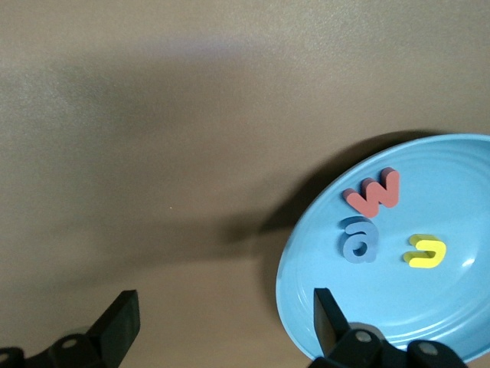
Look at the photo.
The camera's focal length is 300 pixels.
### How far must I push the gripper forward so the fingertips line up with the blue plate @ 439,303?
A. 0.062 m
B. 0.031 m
A

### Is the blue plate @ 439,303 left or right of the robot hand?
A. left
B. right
B

